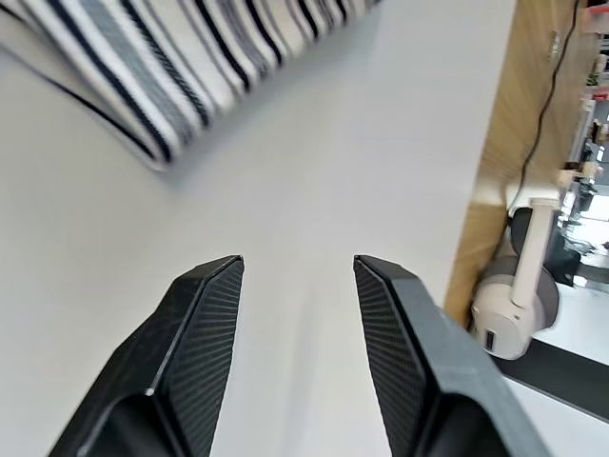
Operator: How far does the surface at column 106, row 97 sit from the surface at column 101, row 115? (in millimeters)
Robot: Approximately 5 mm
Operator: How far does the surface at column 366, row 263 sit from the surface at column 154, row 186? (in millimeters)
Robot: Approximately 71 mm
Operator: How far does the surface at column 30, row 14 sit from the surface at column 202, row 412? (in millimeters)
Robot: Approximately 101 mm
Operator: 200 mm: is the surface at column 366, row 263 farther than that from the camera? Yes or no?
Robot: No
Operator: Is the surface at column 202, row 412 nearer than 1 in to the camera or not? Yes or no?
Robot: No
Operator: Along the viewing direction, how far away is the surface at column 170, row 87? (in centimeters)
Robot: Approximately 9.0 cm
